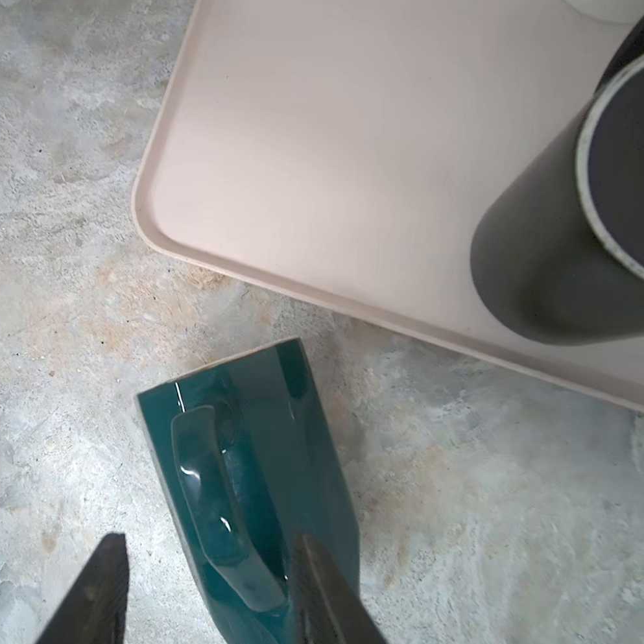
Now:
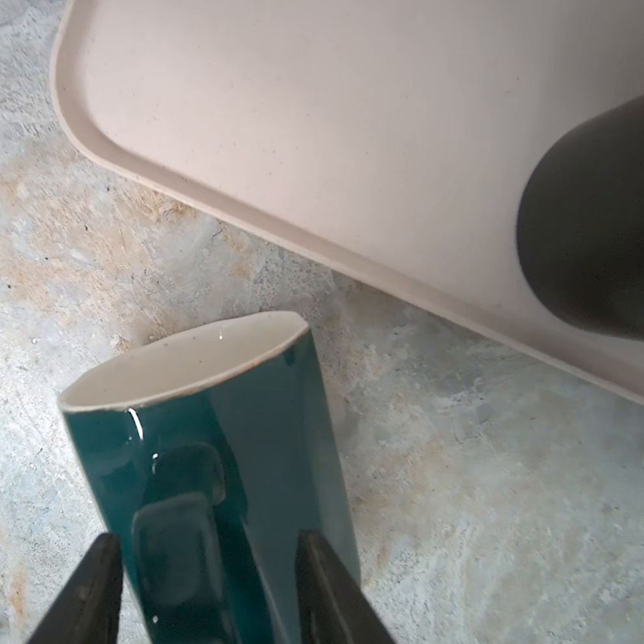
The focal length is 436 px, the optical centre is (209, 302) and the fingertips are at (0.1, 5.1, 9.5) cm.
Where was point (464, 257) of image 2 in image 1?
[435, 294]
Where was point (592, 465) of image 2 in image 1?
[583, 463]
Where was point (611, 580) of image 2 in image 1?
[629, 578]
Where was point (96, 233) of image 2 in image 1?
[161, 301]
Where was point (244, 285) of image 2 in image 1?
[266, 329]
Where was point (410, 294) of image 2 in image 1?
[393, 323]
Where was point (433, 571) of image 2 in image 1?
[451, 569]
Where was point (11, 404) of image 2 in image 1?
[101, 429]
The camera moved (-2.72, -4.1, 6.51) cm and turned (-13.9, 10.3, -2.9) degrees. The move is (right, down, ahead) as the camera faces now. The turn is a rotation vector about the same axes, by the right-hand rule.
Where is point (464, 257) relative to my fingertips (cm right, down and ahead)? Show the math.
Same point in image 1: (435, 294)
Lens distortion: small
With the camera's turn undone = (435, 294) rotated by (13.9, -10.3, 2.9) degrees = (351, 199)
Shift in x = 351 - 464 = -113 px
Pixels from centre = 351 - 209 = 142 px
Depth = (focal length * move right - pixels from centre * move ahead) / shift = (436 * (-2.72) - 142 * 6.51) / (-113) = (-1185.92 - 924.42) / (-113) = -2110.34 / (-113) = 18.7 cm
Right of the camera = (x - centre x) * depth / focal length = (464 - 209) * 18.7 / 436 = 10.9 cm
Down from the camera = (y - centre y) * depth / focal length = (257 - 302) * 18.7 / 436 = -1.9 cm
From the fingertips = (right, down, depth) - fingertips = (10.9, -1.9, 18.7) - (0.1, 5.1, 9.5) = (10.8, -7.0, 9.2) cm
Would closing now pinch that exact spot? no
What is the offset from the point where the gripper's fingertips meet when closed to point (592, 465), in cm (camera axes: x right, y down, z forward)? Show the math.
Same point in image 1: (583, 463)
Lens distortion: small
With the camera's turn undone = (583, 463) rotated by (13.9, -10.3, 2.9) degrees = (444, 353)
Shift in x = 444 - 592 = -148 px
Pixels from centre = 444 - 209 = 235 px
Depth = (focal length * move right - pixels from centre * move ahead) / shift = (436 * (-2.72) - 235 * 6.51) / (-148) = (-1185.92 - 1529.85) / (-148) = -2715.77 / (-148) = 18.3 cm
Right of the camera: about 16.1 cm
Down from the camera: about 6.4 cm
From the fingertips = (right, down, depth) - fingertips = (16.1, 6.4, 18.3) - (0.1, 5.1, 9.5) = (16.0, 1.3, 8.8) cm
Would closing now pinch that exact spot? no
